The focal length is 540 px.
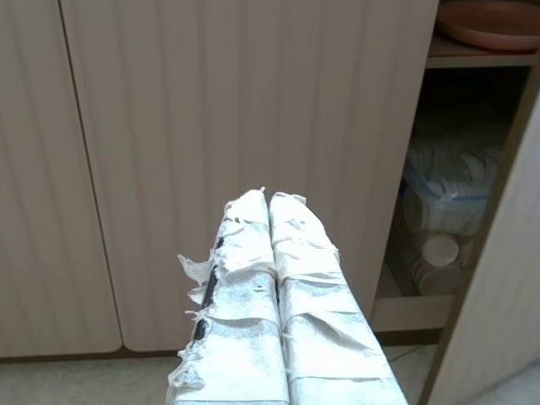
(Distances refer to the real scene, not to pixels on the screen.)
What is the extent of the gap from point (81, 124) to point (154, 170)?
0.109m

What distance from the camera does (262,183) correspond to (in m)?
0.737

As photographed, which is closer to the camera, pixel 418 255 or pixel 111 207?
pixel 111 207

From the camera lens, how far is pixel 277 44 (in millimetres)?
636

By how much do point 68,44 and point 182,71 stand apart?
131 millimetres

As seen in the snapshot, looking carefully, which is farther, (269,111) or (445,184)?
(445,184)

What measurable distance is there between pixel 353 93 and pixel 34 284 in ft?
1.764

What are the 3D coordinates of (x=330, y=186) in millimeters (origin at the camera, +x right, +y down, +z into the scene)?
(80, -21, 759)

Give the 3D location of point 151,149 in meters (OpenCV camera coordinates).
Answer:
(-0.154, -0.068, 0.689)

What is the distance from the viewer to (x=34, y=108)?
2.081ft

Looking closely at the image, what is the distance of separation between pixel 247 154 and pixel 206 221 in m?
0.120

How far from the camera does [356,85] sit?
2.227ft

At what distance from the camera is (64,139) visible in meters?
0.662

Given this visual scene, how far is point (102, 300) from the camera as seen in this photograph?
823 mm

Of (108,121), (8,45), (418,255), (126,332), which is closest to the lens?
(8,45)

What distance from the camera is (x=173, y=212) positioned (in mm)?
749

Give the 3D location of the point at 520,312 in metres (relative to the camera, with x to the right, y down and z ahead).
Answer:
(0.365, 0.163, 0.815)

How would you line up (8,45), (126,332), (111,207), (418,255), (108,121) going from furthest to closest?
1. (418,255)
2. (126,332)
3. (111,207)
4. (108,121)
5. (8,45)

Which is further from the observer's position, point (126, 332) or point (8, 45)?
point (126, 332)

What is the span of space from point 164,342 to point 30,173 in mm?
375

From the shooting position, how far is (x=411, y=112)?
70.8 centimetres

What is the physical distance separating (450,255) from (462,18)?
38.9 cm

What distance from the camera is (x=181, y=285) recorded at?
0.823 meters
